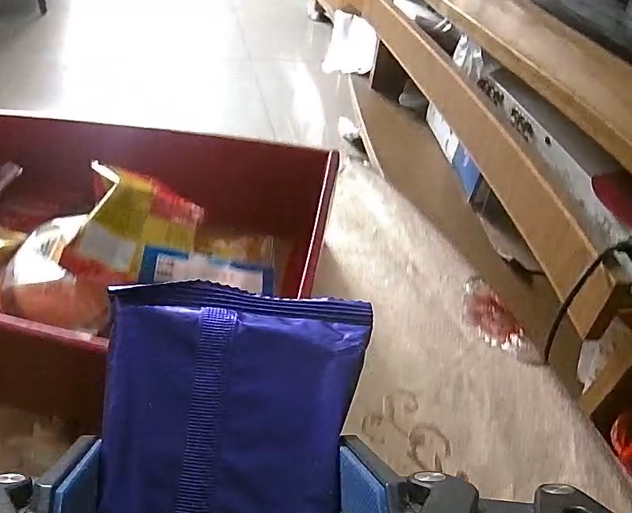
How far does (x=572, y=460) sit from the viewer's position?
11.76 inches

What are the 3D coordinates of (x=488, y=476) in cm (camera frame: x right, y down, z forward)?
(9.3, 11.1, 28.5)

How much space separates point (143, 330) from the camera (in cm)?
13.4

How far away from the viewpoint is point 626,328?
0.447 meters

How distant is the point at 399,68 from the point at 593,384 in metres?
0.659

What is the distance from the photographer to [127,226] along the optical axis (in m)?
0.289

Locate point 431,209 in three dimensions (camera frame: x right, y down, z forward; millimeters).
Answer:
(146, -60, 738)

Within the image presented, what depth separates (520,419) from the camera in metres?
0.315

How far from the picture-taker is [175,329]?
13.5cm

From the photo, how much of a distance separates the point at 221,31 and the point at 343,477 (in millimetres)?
1563

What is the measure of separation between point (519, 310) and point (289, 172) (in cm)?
36.1

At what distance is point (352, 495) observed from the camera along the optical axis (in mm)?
115

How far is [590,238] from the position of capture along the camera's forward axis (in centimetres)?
40.3

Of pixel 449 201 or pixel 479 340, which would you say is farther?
pixel 449 201

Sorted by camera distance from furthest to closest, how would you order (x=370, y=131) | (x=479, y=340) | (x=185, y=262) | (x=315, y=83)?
(x=315, y=83)
(x=370, y=131)
(x=479, y=340)
(x=185, y=262)

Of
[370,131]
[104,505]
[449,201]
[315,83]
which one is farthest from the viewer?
[315,83]

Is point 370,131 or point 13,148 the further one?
point 370,131

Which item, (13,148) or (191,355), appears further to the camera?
(13,148)

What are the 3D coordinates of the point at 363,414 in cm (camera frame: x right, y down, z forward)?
(2.6, 8.2, 30.5)

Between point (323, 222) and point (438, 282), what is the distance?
0.386ft

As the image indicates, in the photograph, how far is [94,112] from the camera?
3.547 feet

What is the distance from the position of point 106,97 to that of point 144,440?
1.143m

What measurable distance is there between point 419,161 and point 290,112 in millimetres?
424
